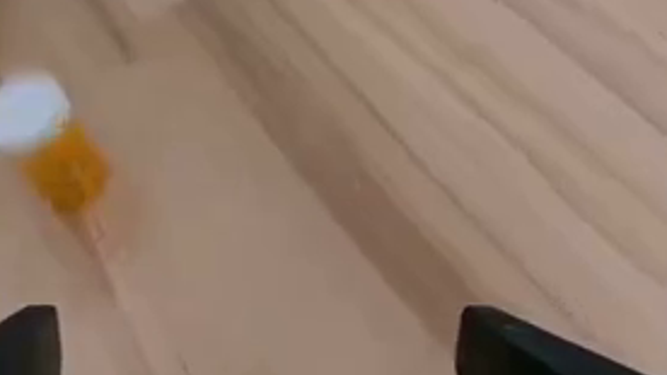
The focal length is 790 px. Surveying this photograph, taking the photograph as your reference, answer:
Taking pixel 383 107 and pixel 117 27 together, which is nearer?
pixel 383 107

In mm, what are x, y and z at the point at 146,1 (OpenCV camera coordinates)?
(-119, -118, 487)

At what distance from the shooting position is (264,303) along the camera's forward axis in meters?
0.367

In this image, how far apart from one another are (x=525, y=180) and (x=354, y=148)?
8.3 cm

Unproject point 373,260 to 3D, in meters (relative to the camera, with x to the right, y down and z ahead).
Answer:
(0.017, 0.034, 0.372)

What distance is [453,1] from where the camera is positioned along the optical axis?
45.1 cm

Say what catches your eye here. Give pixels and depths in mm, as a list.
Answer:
- orange bottle [44, 151]: 359 mm

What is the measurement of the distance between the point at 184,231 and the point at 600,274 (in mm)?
191

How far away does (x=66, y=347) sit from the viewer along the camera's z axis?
1.199ft

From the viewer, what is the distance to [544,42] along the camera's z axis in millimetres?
427

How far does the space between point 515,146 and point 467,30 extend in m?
0.079

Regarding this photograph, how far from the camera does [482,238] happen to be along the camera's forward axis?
372 mm

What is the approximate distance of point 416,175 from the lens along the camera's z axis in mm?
394

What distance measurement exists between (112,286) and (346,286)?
0.116m

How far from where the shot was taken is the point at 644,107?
399 mm

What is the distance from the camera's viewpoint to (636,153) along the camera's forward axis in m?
0.386

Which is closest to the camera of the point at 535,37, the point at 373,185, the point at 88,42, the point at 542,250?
the point at 542,250

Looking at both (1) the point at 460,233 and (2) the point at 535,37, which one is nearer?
(1) the point at 460,233
